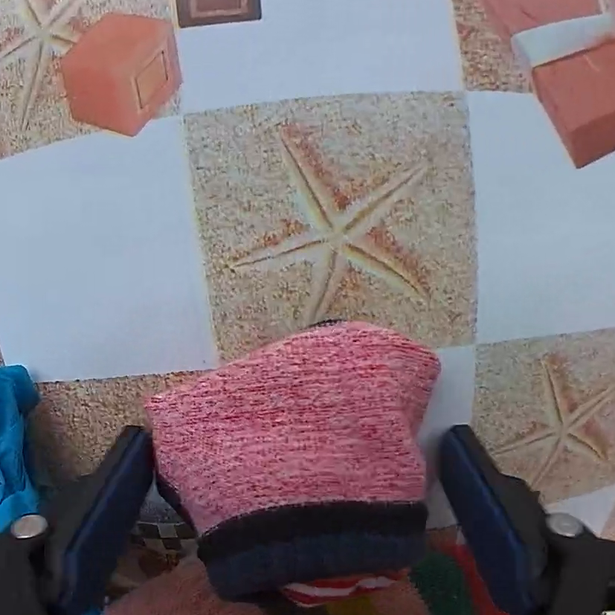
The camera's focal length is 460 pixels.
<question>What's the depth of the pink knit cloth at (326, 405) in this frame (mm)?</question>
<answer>92 mm</answer>
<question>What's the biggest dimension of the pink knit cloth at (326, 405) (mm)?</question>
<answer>63 mm</answer>
